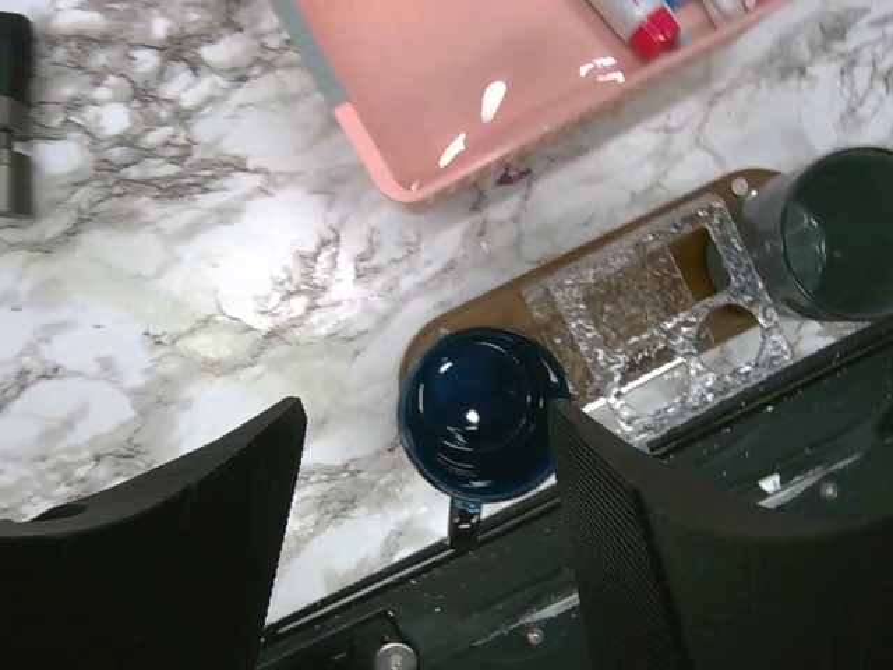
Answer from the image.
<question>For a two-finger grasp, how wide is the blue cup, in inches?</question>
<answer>The blue cup is roughly 3.4 inches across.</answer>
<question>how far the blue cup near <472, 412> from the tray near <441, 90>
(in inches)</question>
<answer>The real-world distance between the blue cup near <472, 412> and the tray near <441, 90> is approximately 8.7 inches.</answer>
